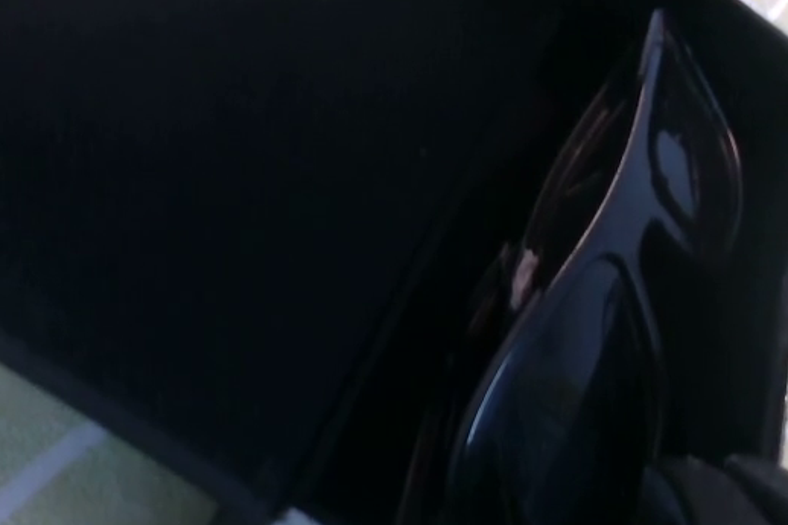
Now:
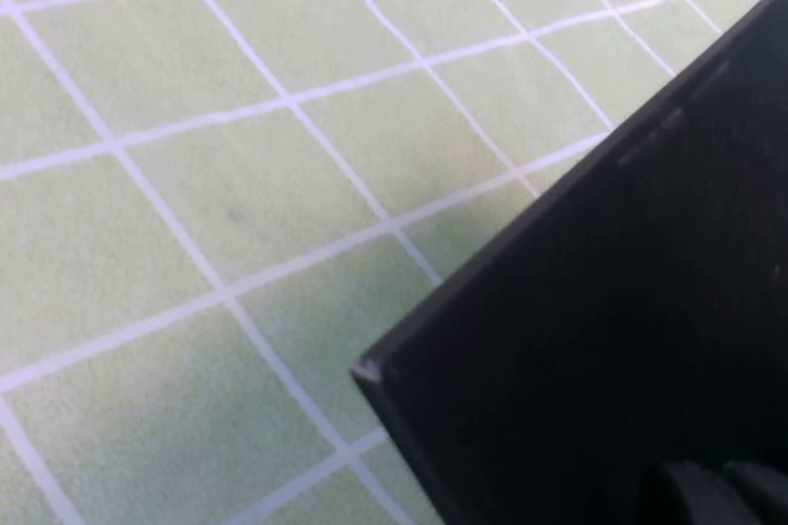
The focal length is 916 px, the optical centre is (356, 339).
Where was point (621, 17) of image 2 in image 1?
out of view
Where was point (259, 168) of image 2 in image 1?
out of view
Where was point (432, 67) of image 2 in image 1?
out of view
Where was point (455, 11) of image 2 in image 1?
out of view
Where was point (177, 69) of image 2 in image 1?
out of view
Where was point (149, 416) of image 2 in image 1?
out of view
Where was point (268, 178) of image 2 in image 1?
out of view
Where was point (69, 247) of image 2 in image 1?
out of view
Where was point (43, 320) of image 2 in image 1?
out of view
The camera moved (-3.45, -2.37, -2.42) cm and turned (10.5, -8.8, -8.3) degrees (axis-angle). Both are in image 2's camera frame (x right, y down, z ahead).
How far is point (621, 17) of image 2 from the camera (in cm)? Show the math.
Same point in image 1: out of view, so can't triangulate
Estimated depth ≈ 30.3 cm
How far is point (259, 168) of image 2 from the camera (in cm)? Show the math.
Same point in image 1: out of view, so can't triangulate
Estimated depth ≈ 20.1 cm
